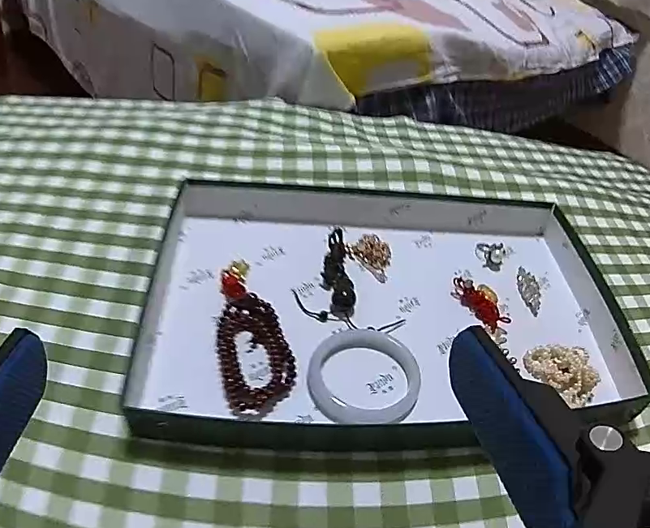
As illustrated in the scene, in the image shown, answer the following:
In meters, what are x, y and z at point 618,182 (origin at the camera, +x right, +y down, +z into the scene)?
(0.403, -0.093, 0.590)

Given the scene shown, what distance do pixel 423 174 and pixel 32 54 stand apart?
2.157 m

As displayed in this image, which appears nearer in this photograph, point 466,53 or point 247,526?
point 247,526

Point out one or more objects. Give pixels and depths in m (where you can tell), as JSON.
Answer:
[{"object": "shallow green-walled tray", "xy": [159, 320], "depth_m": 0.312}, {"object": "red-knot gold charm", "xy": [476, 298], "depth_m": 0.359}, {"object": "white bangle", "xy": [364, 374]}, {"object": "black cord pendant", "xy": [336, 276]}, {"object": "dark red bead bracelet", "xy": [252, 356]}]

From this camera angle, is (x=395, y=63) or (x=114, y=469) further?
(x=395, y=63)

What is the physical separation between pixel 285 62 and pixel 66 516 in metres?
0.576

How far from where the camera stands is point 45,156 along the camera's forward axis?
1.432ft

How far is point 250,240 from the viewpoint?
1.265ft

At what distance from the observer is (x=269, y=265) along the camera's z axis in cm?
36.8

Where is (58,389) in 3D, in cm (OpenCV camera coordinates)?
(-15.5, 8.0, 26.2)

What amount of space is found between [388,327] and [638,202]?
0.402 metres

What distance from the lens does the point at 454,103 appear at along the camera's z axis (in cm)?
79.5

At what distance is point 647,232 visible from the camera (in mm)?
479

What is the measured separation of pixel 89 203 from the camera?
393mm

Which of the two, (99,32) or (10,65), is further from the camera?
(10,65)

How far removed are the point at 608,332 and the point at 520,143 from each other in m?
0.373

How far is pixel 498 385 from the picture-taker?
97mm

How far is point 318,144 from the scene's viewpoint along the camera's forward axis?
1.638ft
